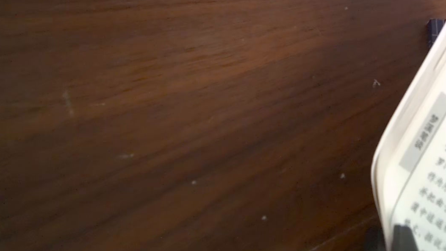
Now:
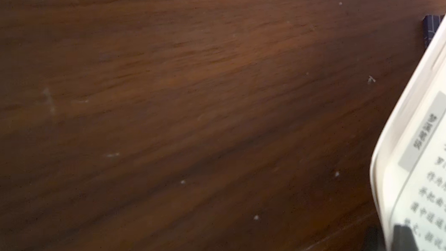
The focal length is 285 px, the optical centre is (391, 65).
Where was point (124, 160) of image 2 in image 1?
[138, 161]
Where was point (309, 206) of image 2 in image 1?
[315, 207]
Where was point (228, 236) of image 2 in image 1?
[237, 236]
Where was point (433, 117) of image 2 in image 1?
[434, 118]
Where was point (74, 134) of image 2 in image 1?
[91, 136]
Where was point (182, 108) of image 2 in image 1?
[193, 111]
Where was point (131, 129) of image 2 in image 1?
[145, 131]
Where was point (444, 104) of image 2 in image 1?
out of view
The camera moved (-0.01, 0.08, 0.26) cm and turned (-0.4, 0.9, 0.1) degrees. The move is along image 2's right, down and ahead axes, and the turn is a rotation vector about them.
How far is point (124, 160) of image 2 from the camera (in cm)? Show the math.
Match in image 1: (138, 161)
Lens distortion: small, but non-square pixels can throw off triangulation
Depth by eye ~ 10.4 cm
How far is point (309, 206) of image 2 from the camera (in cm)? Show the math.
Match in image 1: (315, 207)
Lens distortion: small, but non-square pixels can throw off triangulation
Depth by eye ~ 13.1 cm
